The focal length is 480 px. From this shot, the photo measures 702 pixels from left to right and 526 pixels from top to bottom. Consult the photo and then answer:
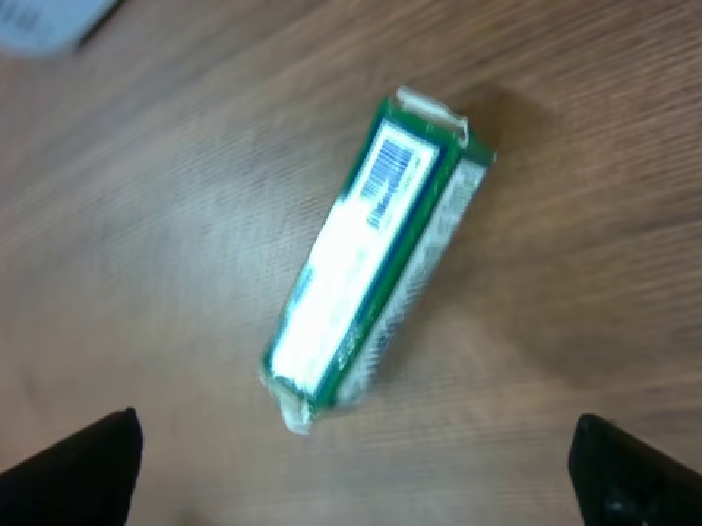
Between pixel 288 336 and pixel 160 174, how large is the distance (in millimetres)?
97

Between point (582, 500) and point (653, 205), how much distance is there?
0.084m

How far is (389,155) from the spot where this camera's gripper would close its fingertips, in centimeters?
6.9

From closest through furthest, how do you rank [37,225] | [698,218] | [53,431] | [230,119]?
[698,218] → [230,119] → [37,225] → [53,431]

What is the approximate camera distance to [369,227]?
129 millimetres

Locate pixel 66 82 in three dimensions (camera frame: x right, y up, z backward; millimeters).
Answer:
(-124, 79, -206)

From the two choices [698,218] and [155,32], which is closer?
[698,218]

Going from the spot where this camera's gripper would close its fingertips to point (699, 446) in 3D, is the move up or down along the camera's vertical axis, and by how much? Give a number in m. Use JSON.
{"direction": "down", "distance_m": 0.019}

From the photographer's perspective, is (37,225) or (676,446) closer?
(676,446)

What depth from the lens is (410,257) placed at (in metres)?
0.131

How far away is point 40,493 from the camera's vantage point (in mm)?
66

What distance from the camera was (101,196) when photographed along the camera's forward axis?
209 mm

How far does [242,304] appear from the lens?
189mm

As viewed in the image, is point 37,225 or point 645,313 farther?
point 37,225

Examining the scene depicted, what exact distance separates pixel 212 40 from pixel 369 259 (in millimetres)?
109

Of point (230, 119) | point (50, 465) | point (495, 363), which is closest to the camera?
point (50, 465)

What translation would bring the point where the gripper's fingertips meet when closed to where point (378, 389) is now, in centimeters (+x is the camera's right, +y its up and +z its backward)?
(0.9, -1.1, -7.7)

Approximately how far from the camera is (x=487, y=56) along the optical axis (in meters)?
0.141

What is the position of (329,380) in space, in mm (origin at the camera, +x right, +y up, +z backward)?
(-6, -35, -142)

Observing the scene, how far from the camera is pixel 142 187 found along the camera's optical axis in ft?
0.653

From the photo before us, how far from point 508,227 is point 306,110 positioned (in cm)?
7.9

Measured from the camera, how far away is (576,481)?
9.2 centimetres

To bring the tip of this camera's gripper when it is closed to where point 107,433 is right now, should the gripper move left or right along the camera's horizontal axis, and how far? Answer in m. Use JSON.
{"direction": "left", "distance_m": 0.043}

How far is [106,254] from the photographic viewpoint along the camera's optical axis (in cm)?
21.3

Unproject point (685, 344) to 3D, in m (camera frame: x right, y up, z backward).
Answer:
(0.095, -0.023, -0.133)

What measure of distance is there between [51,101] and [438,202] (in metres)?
0.188
